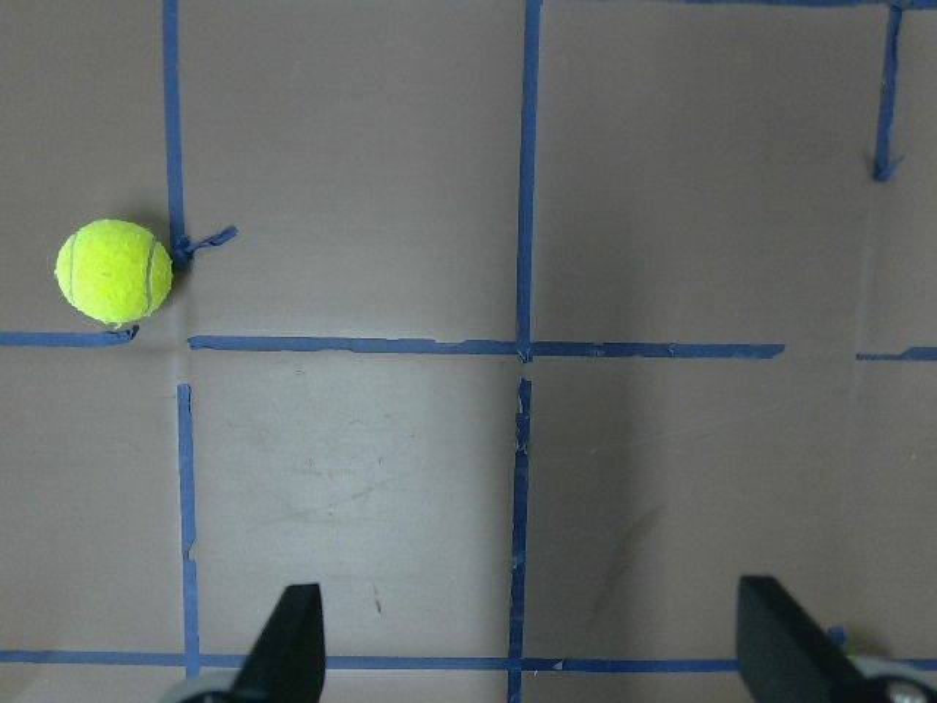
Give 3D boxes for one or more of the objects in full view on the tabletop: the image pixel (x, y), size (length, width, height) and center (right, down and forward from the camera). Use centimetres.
yellow tennis ball: [113, 271], [6.0, 6.0, 6.2], [-21.9, -5.2, 44.1] cm

